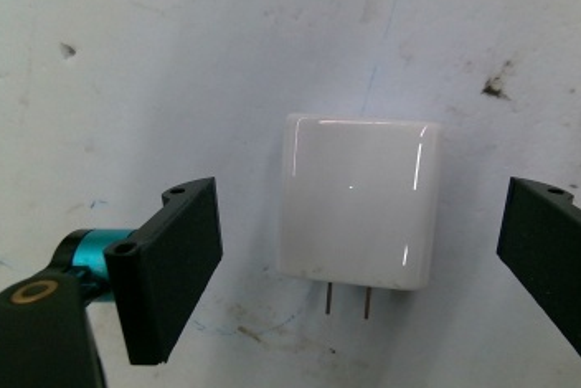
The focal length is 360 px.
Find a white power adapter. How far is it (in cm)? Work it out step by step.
Position in the image: (360, 164)
Opposite edges: (354, 282), (364, 119)
Span in pixels = √((364 − 354)² + (282 − 119)²) = 163 px
Actual span ≈ 4.8 cm
Depth = focal length × actual span / span in pixels = 360 × 4.8 / 163 = 10.6 cm
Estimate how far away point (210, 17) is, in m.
0.127
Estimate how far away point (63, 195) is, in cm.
14.1
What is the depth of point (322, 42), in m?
0.124
